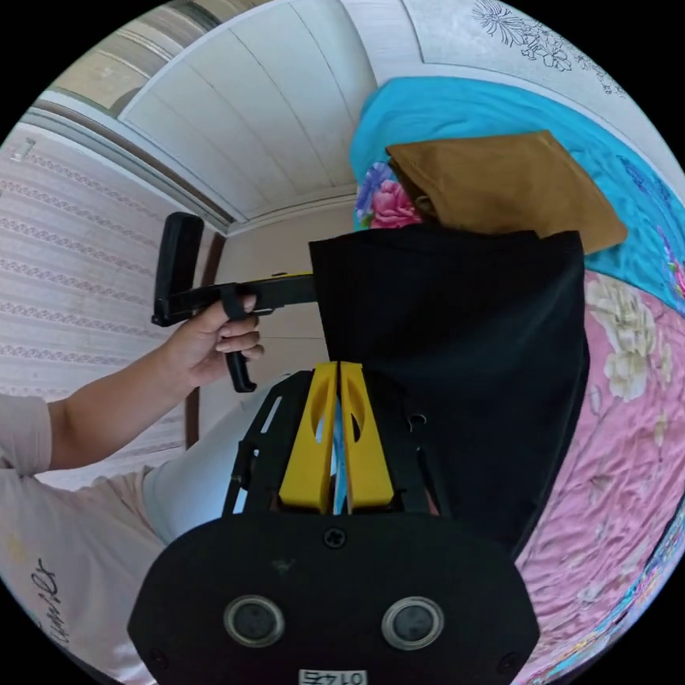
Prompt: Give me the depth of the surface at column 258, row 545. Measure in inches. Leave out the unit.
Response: 1.4

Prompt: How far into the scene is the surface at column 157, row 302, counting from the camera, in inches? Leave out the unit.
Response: 6.7

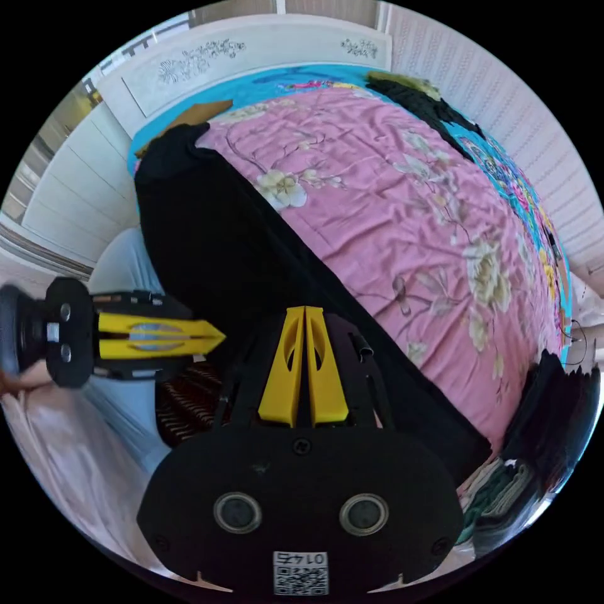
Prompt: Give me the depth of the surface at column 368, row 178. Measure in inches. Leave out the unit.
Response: 10.3

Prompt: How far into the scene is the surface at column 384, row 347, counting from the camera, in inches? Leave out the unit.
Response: 8.6

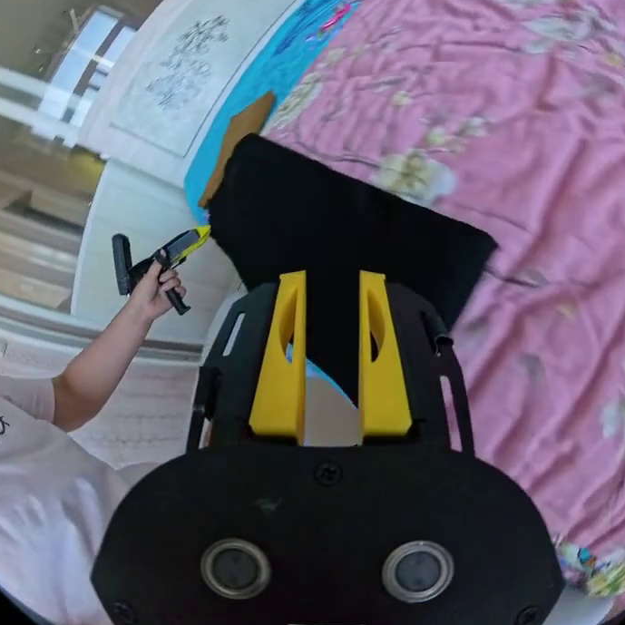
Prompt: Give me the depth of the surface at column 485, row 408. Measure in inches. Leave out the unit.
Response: 6.9

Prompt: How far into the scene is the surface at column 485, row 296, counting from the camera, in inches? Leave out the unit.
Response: 7.2

